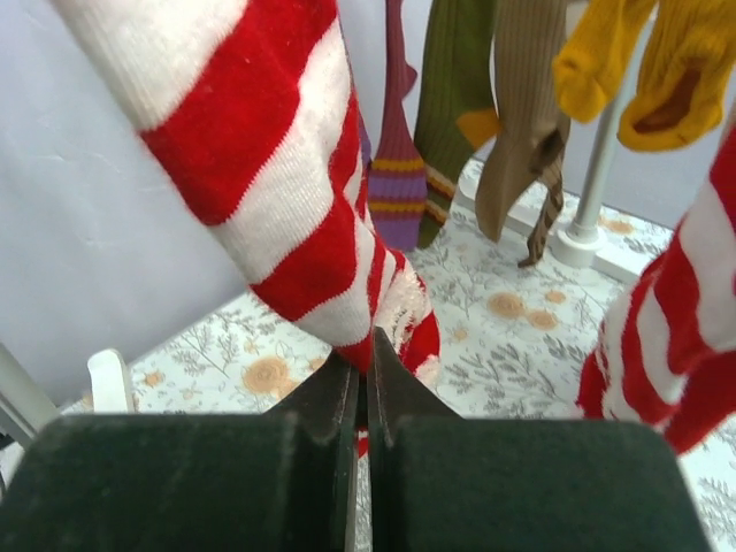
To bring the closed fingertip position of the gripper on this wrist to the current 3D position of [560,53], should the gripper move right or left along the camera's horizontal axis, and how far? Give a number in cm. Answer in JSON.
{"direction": "right", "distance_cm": 12.3}

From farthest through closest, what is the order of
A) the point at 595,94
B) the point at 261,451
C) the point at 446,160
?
the point at 446,160
the point at 595,94
the point at 261,451

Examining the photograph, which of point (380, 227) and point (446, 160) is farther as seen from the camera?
point (380, 227)

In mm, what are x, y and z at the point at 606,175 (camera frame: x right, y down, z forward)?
(246, -109, 464)

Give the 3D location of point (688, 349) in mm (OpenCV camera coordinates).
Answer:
(124, 26, 173)

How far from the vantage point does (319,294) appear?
3.52 inches

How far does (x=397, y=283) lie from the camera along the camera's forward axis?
0.503 ft

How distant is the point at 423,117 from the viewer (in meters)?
0.46

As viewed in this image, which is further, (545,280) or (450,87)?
(545,280)

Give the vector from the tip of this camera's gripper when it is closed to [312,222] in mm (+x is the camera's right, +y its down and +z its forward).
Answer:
(-9, -30, -67)

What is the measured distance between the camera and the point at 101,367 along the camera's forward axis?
44.9cm

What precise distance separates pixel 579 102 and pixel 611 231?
1.063ft

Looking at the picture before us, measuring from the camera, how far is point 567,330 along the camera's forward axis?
0.46 meters

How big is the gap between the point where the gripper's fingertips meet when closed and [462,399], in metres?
0.29

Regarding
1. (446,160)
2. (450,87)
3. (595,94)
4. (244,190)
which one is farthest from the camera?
(446,160)

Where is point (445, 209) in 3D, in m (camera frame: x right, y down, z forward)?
(0.090, -0.083, 0.530)

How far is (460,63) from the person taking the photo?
0.42 metres

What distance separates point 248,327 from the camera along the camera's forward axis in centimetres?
50.4

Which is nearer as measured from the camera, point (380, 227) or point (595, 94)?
point (595, 94)

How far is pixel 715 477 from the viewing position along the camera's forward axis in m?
0.34

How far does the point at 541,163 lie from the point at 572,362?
191 millimetres

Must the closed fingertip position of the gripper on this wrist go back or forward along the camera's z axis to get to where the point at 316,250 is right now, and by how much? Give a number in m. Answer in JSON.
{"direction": "back", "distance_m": 0.065}

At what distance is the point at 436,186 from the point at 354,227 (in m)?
0.43

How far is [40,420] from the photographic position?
0.798ft

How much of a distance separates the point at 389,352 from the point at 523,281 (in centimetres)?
43.4

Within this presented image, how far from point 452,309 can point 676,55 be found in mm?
305
